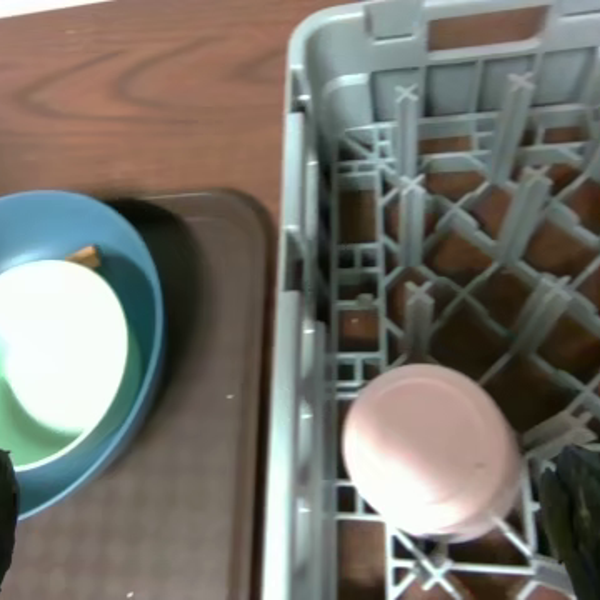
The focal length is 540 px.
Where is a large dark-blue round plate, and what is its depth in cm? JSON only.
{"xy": [32, 225], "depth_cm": 36.0}
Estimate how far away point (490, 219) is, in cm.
31.9
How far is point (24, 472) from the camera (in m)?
0.273
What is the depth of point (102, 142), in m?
0.423
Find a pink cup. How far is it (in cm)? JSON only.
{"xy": [429, 447], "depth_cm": 19.0}
